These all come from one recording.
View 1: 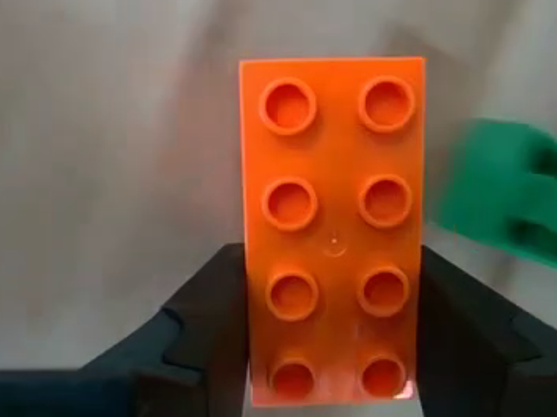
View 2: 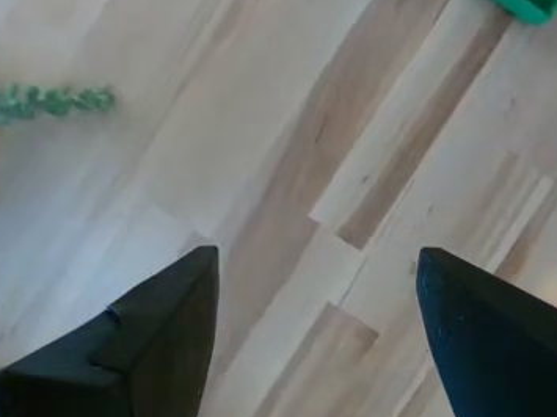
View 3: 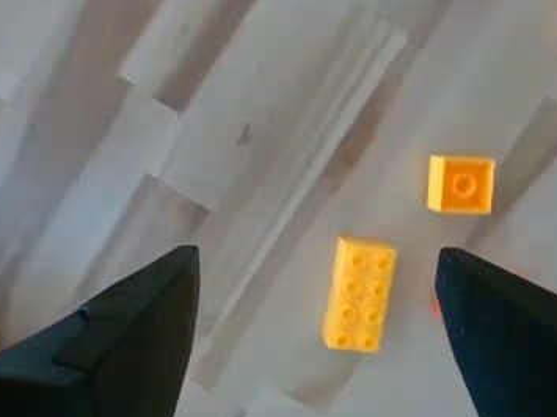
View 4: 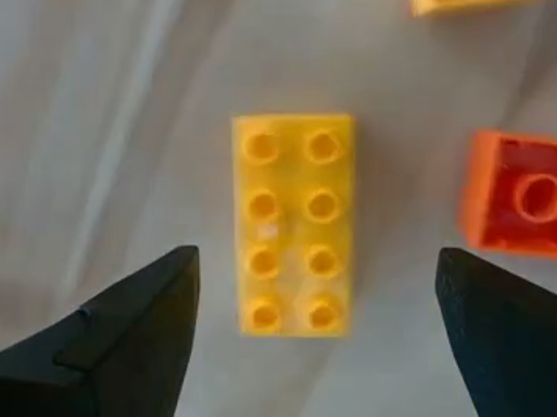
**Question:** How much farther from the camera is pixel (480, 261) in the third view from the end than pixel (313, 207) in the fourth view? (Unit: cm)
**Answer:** 20.9 centimetres

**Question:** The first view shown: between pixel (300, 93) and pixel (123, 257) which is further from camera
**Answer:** pixel (123, 257)

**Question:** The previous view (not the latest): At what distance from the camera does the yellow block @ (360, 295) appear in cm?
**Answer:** 30.2 centimetres

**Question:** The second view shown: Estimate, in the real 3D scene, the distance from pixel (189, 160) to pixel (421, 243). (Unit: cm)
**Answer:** 16.3 centimetres

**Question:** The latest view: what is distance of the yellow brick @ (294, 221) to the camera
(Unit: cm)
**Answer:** 14.1 centimetres

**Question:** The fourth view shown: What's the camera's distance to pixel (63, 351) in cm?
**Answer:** 6.3 centimetres

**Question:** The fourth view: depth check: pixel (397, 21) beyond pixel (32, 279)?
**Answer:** no

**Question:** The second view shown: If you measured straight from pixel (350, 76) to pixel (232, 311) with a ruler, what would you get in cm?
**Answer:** 17.1 centimetres

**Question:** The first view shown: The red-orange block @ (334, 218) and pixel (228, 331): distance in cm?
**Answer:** 2.8 centimetres

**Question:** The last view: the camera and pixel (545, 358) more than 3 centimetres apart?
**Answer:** yes

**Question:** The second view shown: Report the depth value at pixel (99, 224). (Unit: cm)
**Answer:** 32.2 centimetres

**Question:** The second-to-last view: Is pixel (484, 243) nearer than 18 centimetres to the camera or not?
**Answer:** no

